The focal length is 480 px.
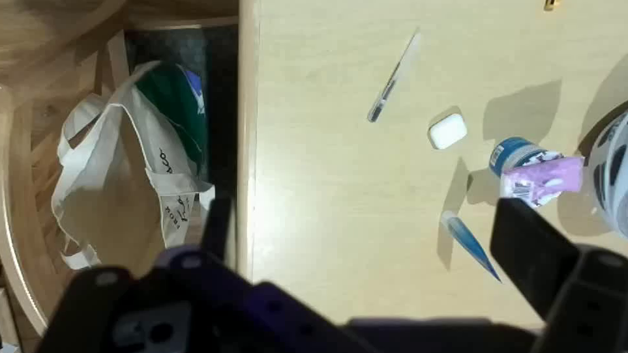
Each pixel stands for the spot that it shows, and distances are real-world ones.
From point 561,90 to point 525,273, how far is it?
0.724 m

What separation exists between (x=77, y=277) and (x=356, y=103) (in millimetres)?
619

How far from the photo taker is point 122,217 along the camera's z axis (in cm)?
82.8

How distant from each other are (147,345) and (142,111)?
0.620m

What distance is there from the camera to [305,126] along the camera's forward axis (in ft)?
2.292

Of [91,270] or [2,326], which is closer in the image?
[91,270]

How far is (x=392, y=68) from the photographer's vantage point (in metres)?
0.688

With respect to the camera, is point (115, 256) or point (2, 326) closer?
point (115, 256)

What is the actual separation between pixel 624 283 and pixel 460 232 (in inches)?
28.65

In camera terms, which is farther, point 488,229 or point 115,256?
point 488,229

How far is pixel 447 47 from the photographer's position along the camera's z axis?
69.2 centimetres

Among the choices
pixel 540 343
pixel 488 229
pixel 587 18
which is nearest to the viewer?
pixel 540 343

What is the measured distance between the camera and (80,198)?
71.3 centimetres

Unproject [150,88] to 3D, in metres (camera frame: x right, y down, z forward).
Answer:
(-0.264, -0.143, 0.755)

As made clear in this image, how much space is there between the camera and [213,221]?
0.448 feet

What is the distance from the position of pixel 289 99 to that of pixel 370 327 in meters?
0.594

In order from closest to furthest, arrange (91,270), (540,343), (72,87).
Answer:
(540,343) → (91,270) → (72,87)

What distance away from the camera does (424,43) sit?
2.234 ft

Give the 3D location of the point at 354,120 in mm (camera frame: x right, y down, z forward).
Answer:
(59, -83, 712)

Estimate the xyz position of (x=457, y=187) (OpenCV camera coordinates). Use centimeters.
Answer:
(23.7, 1.9, 81.7)

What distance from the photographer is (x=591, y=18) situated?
72.5 centimetres

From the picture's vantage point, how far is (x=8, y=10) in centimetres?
129.1

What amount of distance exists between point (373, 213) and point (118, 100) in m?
0.433
